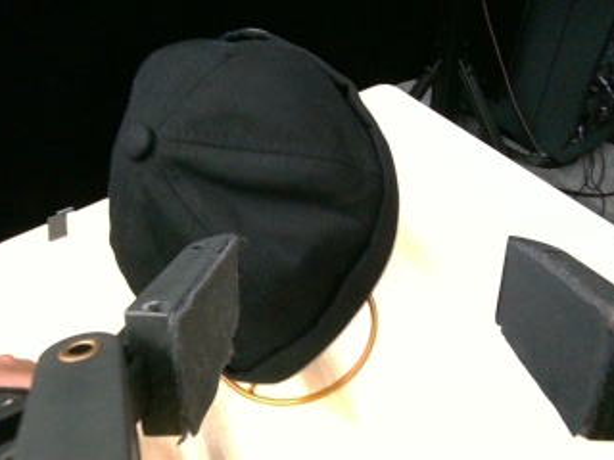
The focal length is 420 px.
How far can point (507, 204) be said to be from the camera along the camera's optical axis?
1.499 feet

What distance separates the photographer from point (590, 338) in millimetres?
67

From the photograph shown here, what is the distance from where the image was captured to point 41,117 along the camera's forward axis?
101.3 cm

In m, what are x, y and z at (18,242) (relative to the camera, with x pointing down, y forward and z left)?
(0.015, 0.519, 0.349)

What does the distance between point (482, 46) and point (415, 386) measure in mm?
1403

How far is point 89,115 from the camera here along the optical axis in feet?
3.48

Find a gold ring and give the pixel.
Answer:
[344, 368]

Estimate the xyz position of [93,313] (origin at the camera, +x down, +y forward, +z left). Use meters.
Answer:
(0.085, 0.435, 0.218)

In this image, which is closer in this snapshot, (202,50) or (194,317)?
(194,317)

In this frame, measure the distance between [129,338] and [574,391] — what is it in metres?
0.08

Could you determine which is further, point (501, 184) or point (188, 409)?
point (501, 184)

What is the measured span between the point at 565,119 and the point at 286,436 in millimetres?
1384

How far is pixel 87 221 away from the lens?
20.89 inches

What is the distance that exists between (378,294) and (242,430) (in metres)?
0.17

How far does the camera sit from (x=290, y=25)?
1.18 m

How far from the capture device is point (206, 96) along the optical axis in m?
0.19

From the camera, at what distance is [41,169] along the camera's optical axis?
108.9 centimetres

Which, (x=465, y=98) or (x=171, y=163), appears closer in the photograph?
(x=171, y=163)
